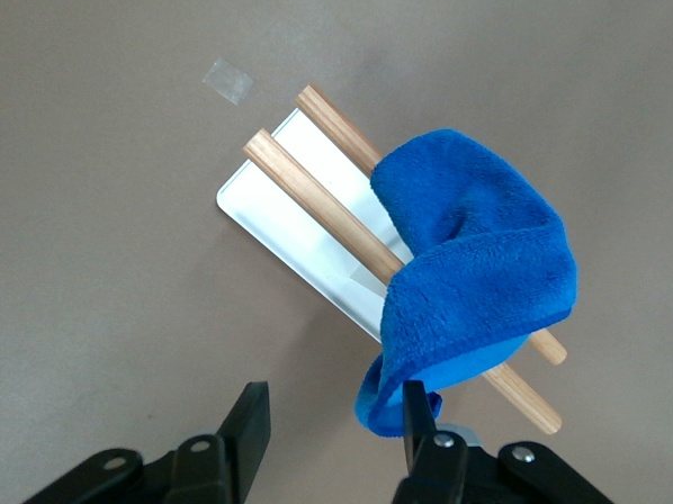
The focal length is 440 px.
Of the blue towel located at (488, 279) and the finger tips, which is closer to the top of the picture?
The blue towel located at (488, 279) is closer to the top edge than the finger tips.
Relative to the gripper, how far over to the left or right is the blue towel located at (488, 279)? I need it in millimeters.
It comes to 62 mm to the right.
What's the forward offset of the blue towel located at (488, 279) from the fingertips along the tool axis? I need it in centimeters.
2.1 cm in the pointing direction.
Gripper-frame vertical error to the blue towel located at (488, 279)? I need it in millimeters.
Move the gripper 44 mm up.
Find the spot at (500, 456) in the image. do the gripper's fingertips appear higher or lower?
In the image, the gripper's fingertips appear higher than the spot at (500, 456).
